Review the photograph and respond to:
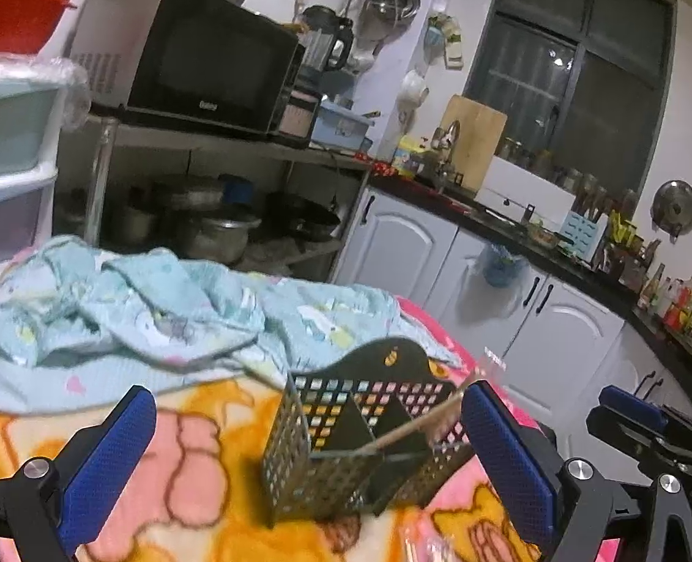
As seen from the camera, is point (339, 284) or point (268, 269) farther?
point (339, 284)

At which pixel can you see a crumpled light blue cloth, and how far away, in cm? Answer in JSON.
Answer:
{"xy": [131, 316], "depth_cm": 38.8}

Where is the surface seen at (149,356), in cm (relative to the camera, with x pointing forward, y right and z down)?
(36.6, -21.3, 8.3)

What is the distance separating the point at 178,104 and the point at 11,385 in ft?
1.827

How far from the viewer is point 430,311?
1565 millimetres

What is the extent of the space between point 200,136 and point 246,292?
0.369 meters

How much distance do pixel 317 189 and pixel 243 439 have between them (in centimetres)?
142.0

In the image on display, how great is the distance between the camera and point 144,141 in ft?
1.806

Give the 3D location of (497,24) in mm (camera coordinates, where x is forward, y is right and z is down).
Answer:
(1749, 959, -1529)

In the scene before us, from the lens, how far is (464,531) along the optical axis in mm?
324

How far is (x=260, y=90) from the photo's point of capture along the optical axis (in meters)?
0.754

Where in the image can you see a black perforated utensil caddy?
[352, 443]

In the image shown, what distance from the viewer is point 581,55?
1.578m

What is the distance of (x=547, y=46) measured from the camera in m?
1.676

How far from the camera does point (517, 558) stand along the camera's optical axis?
0.985ft

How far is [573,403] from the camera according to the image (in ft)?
4.504

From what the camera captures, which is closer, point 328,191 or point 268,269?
point 268,269

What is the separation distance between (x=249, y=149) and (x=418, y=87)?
124.1 centimetres

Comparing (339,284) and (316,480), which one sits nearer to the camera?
(316,480)
